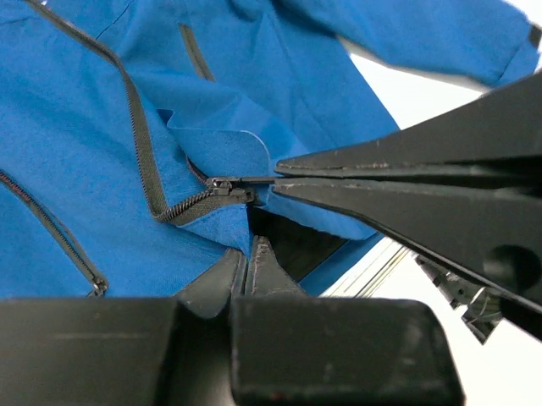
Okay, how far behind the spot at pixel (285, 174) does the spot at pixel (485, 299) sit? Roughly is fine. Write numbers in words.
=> two hundred forty-five millimetres
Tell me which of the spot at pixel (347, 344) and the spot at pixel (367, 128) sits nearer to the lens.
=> the spot at pixel (347, 344)
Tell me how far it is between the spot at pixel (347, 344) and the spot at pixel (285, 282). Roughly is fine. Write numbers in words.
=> sixty millimetres
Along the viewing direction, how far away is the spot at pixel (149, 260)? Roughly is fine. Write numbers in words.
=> two hundred ten millimetres
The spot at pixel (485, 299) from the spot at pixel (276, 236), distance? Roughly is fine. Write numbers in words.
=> two hundred forty-four millimetres
